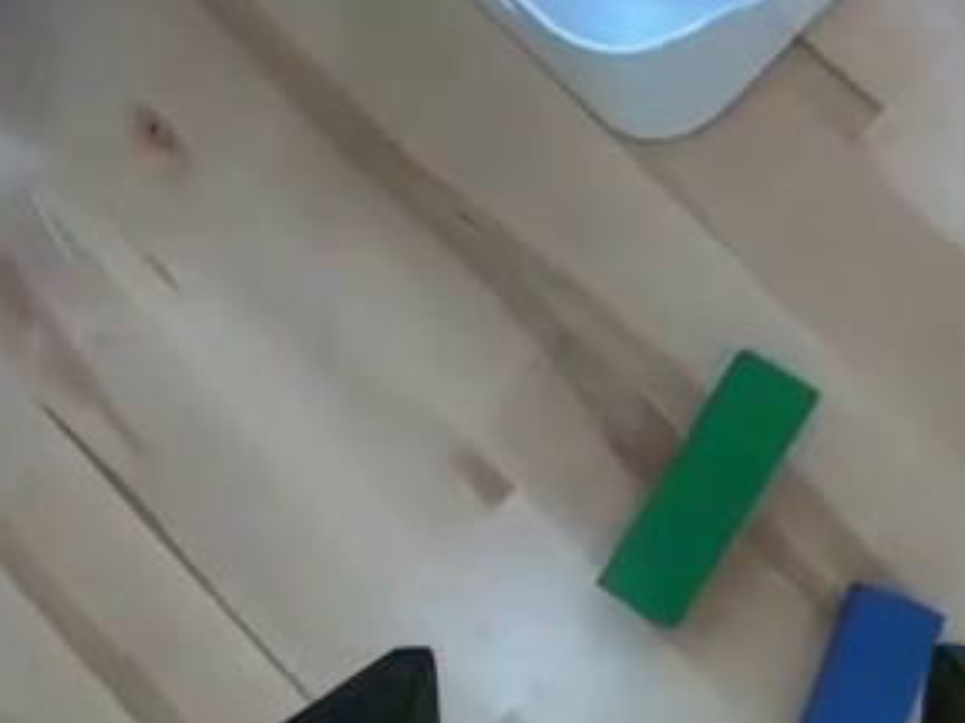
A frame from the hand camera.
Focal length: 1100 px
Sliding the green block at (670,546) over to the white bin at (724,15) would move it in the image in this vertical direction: up.
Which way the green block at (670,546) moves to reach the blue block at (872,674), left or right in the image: right.
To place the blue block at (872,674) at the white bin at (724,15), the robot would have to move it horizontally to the left in the image.
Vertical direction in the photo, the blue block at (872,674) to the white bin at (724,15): up.
